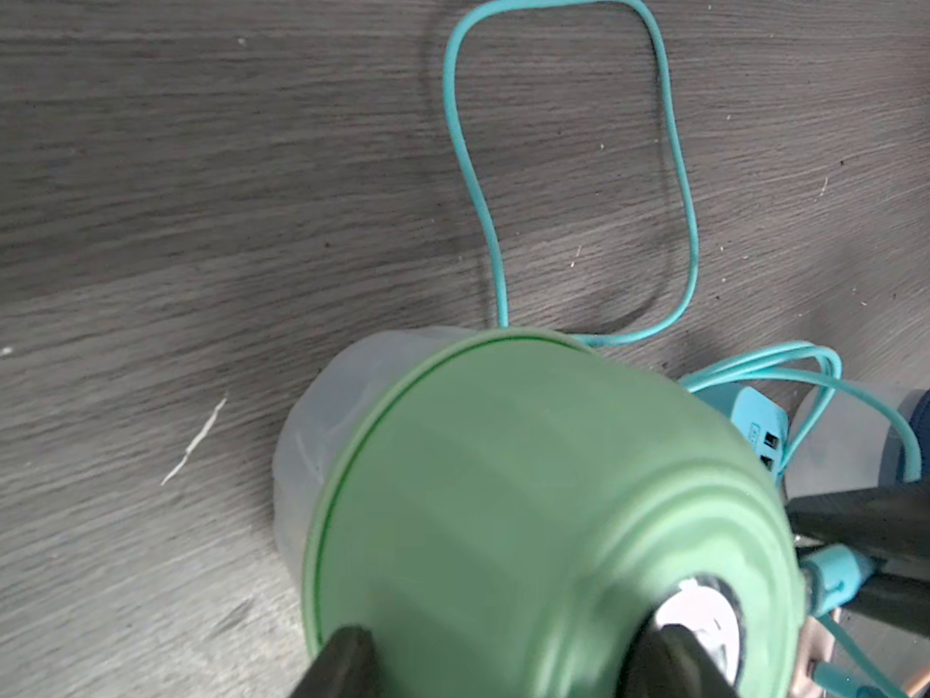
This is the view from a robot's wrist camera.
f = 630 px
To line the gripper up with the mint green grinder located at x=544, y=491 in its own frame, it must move twenty-seven millimetres up.
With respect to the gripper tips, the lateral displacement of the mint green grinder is six millimetres to the right.
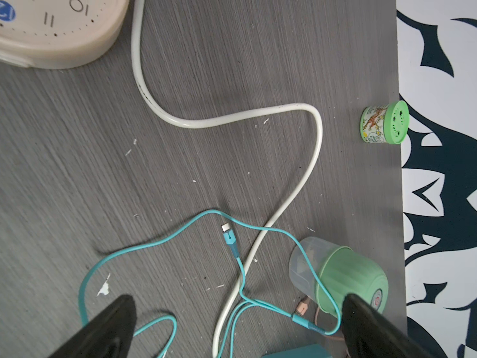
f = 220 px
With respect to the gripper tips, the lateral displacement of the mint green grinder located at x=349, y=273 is one hundred thirty-eight millimetres to the right.
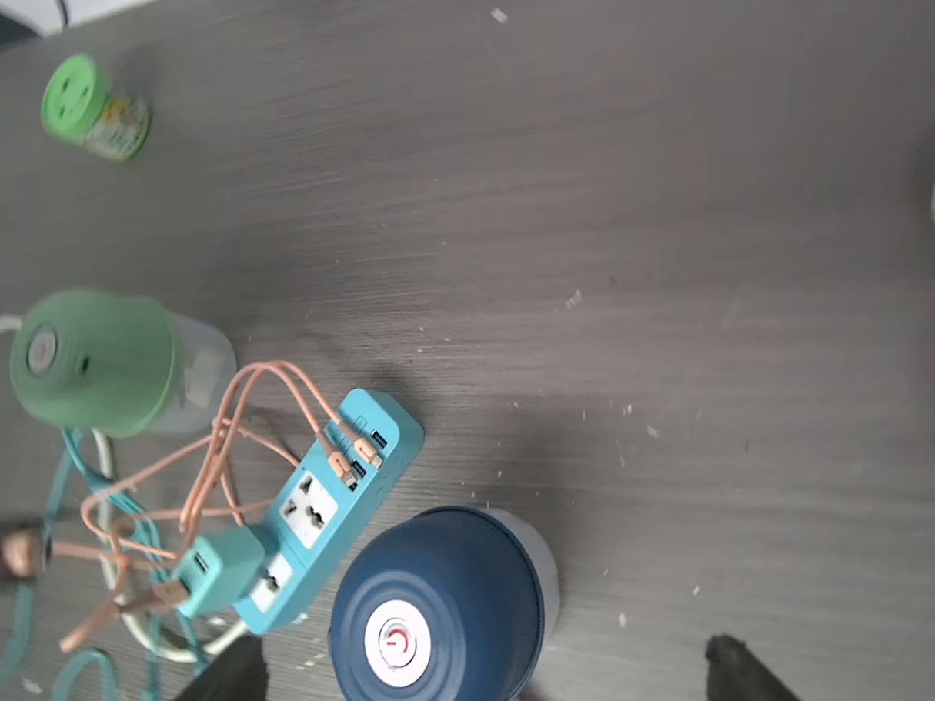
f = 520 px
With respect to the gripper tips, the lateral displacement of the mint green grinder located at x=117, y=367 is two hundred forty millimetres to the left.
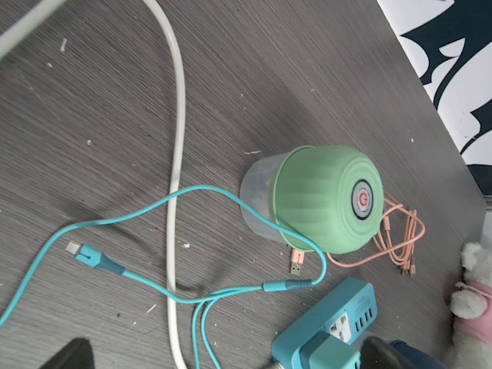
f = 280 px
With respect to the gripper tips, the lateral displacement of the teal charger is ninety-six millimetres to the right.
